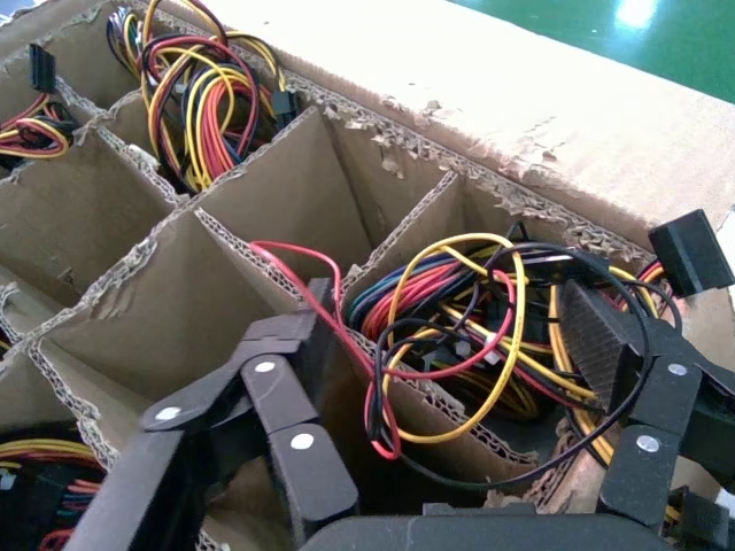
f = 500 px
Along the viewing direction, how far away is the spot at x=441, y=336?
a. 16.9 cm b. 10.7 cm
a.
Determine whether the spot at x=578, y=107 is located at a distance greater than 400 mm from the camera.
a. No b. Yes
a.
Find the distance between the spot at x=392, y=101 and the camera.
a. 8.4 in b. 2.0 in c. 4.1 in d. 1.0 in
a.
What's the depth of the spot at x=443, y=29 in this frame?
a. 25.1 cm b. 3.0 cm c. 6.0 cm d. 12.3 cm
a.
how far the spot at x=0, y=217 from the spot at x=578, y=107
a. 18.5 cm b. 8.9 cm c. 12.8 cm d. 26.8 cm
d.
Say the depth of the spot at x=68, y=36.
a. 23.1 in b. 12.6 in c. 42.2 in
b.
